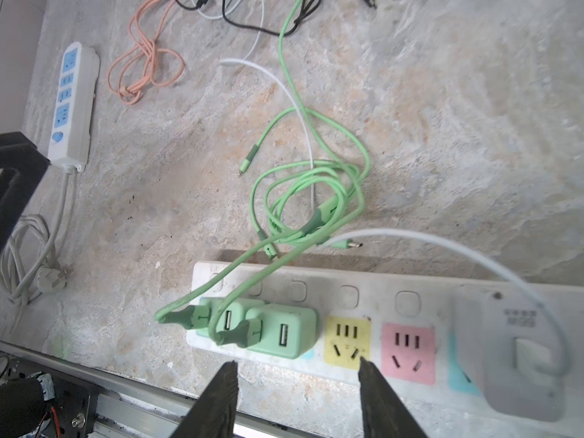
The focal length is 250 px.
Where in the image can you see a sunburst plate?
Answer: Sunburst plate not found
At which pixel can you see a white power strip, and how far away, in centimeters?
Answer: (347, 296), 18.5 centimetres
